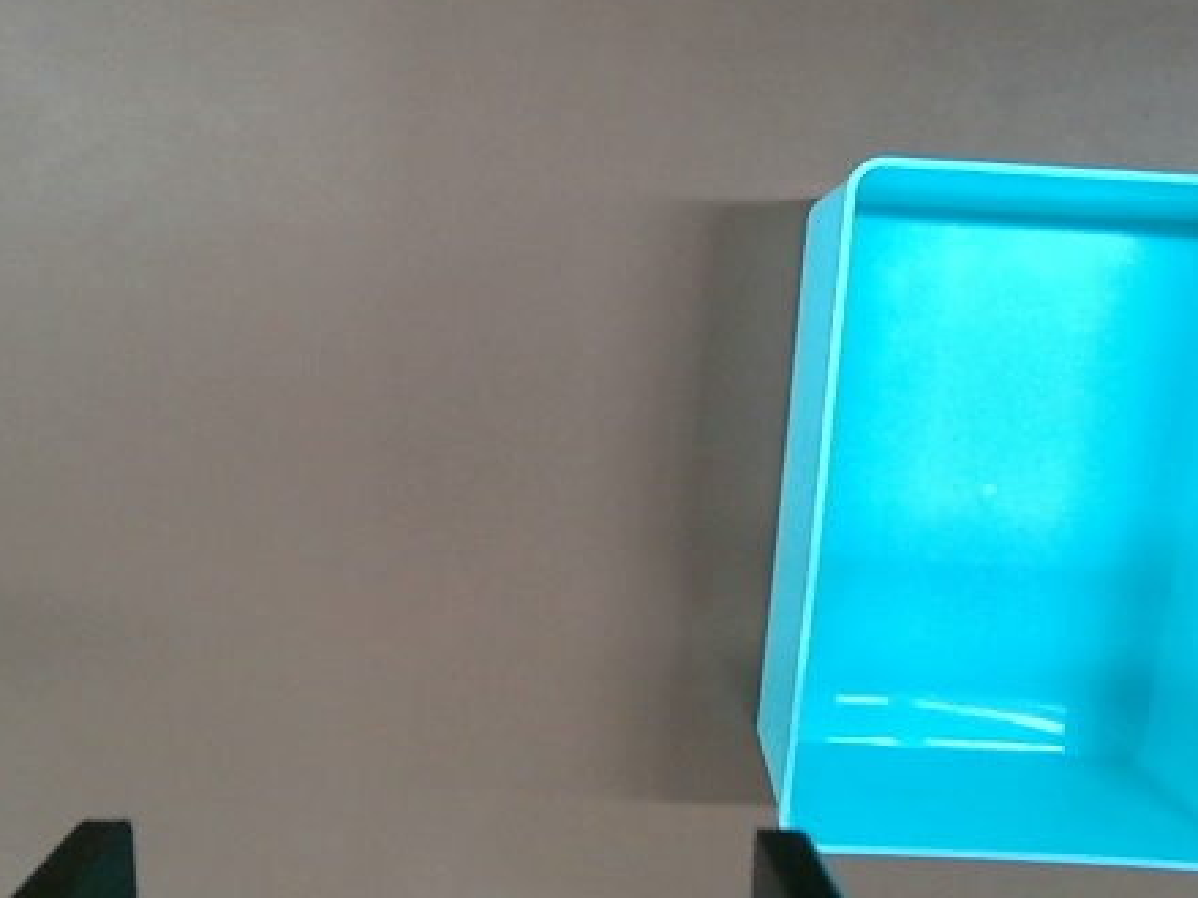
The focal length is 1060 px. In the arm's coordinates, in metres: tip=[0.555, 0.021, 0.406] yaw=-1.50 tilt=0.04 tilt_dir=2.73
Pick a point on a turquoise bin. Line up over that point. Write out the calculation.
Turquoise bin: at (812, 493)
Where the gripper would land: (511, 460)
Gap right in the image ≈ 0.138 m
Gap up in the image ≈ -0.003 m
Image right, in the arm's axes = (cos(yaw), sin(yaw)) = (cos(-1.50), sin(-1.50)) = (0.071, -0.997)
Image up, in the arm's axes = (-sin(yaw), cos(yaw)) = (0.997, 0.071)
Move = gap right · image right + gap up · image up = 0.138 · (0.071, -0.997) + (-0.003) · (0.997, 0.071) = (0.007, -0.138) m
New position = tip + move = (0.555, 0.021) + (0.007, -0.138) = (0.562, -0.117) m
Length of the move = √(0.007² + (-0.138)²) = 0.138 m
Lined up before the move (within 0.02 m)? 0.138 ≥ 0.02, so no
